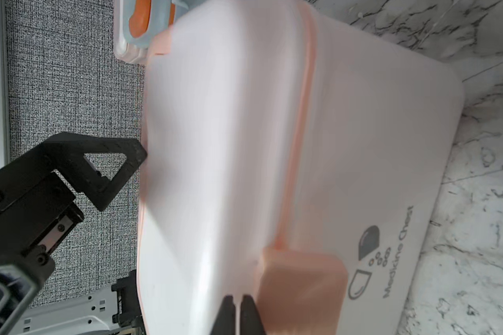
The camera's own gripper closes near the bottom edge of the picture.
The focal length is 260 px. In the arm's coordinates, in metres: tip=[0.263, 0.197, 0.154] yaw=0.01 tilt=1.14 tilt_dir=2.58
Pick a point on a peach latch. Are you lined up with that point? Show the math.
Peach latch: pixel (302, 309)
Going straight down, the gripper lands at: (366, 278)
Gap right in the image ≈ 0.009 m, ignoring height (the point only appears left of the landing spot because of the viewpoint)
Gap up in the image ≈ 0.000 m
Image right, in the arm's axes = (cos(yaw), sin(yaw)) = (cos(0.01), sin(0.01)) = (1.000, 0.010)
Image up, in the arm's axes = (-sin(yaw), cos(yaw)) = (-0.010, 1.000)
Move = gap right * image right + gap up * image up = 0.009 * (1.000, 0.010) + 0.000 * (-0.010, 1.000) = (0.009, 0.000) m
Target = tip + move = (0.263, 0.197) + (0.009, 0.000) = (0.272, 0.197) m
Length of the move = sqrt(0.009^2 + 0.000^2) = 0.009 m
Lined up (within 0.02 m)? 0.009 < 0.02, so yes
